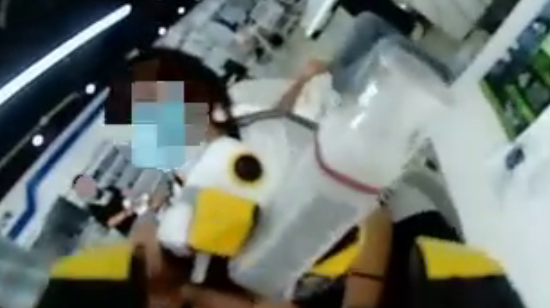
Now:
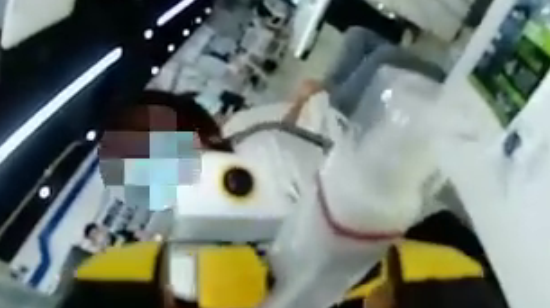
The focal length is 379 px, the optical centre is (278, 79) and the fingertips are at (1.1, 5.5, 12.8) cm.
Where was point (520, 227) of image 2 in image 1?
[517, 239]
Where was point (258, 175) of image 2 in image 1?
[268, 166]
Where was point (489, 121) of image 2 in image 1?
[495, 131]
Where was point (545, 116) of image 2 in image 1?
out of view
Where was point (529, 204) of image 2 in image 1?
[528, 218]
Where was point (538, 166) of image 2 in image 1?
[540, 183]
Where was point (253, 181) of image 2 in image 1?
[262, 170]
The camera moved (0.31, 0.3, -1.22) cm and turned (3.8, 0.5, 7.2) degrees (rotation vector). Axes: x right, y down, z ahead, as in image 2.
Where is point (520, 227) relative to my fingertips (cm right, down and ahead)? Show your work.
Match in image 1: (517, 239)
Lens distortion: too large to triangulate
Depth ~ 22.4 cm
Right of the camera ~ 18.0 cm
Down from the camera ~ 11.1 cm
From the fingertips = (right, down, depth) - fingertips = (18.0, 11.1, 22.4) - (1.1, 5.5, 12.8) = (16.9, 5.6, 9.6) cm
Between the fingers? no
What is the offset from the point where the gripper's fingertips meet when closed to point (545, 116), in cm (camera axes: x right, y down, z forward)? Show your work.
Match in image 1: out of view, so can't triangulate
Depth ~ 24.9 cm
Right of the camera ~ 21.5 cm
Down from the camera ~ 3.0 cm
From the fingertips = (right, down, depth) - fingertips = (21.5, 3.0, 24.9) - (1.1, 5.5, 12.8) = (20.4, -2.5, 12.1) cm
Between the fingers? no
